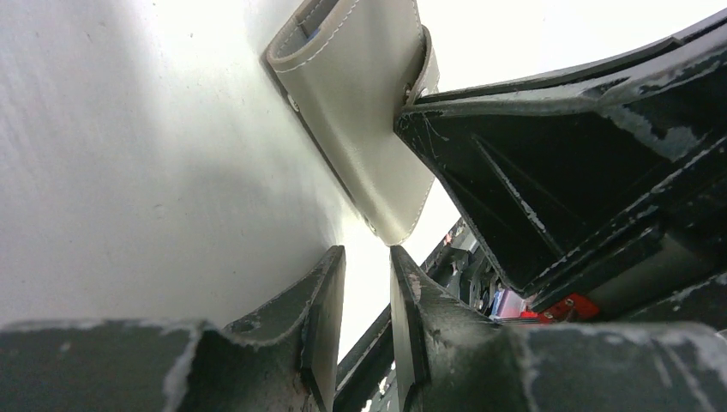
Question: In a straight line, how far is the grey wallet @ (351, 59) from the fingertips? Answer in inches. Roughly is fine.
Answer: Approx. 3 inches

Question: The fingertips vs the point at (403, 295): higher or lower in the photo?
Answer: Higher

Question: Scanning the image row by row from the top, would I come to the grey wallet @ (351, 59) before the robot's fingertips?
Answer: Yes

